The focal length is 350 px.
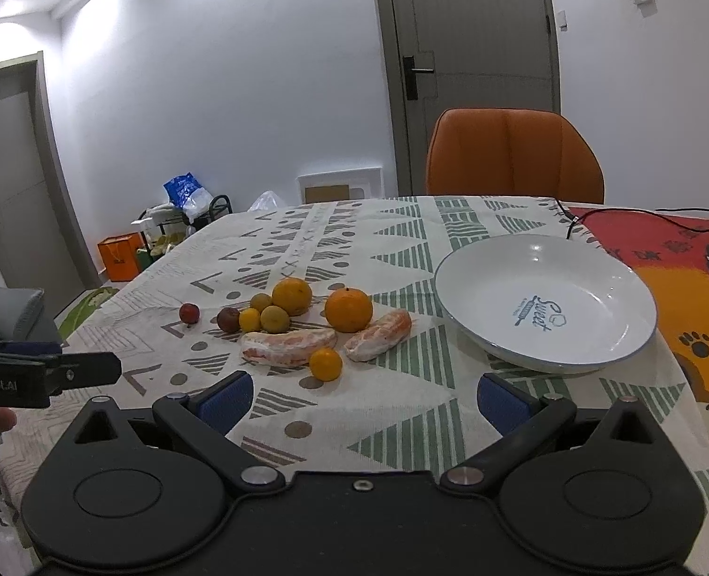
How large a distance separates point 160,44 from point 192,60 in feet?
0.99

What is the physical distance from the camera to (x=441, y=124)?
76.9cm

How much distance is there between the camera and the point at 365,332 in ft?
0.93

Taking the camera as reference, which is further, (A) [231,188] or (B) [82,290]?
(B) [82,290]

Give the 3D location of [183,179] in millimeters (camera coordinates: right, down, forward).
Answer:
(-1027, -653, 1864)

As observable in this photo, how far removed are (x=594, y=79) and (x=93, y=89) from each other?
9.809ft

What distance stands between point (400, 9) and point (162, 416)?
1885 mm

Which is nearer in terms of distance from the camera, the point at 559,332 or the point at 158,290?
the point at 559,332

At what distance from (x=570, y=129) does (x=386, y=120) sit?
3.561 feet

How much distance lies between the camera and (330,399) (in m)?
0.25

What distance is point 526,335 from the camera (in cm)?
26.8

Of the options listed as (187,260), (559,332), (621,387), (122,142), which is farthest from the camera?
(122,142)

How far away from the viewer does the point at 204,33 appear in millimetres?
1472

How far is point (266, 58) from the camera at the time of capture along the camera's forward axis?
1534 millimetres

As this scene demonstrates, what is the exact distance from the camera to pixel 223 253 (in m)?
0.52

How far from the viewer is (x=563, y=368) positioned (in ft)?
0.64

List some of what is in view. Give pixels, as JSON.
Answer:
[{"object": "white plate", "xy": [588, 356]}]

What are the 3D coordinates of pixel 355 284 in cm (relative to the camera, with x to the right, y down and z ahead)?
(0.2, -0.4, 38.3)
